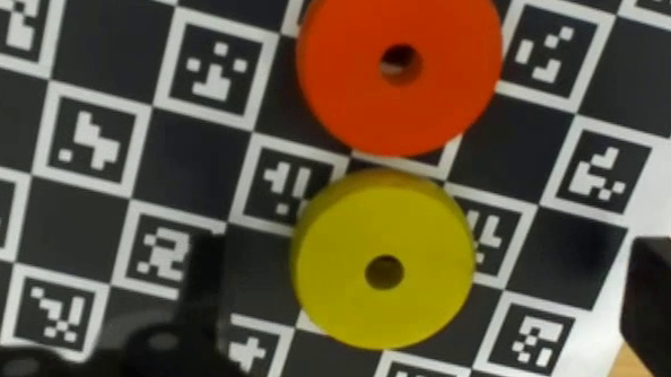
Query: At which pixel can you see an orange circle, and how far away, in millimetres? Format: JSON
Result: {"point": [358, 29], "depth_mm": 146}
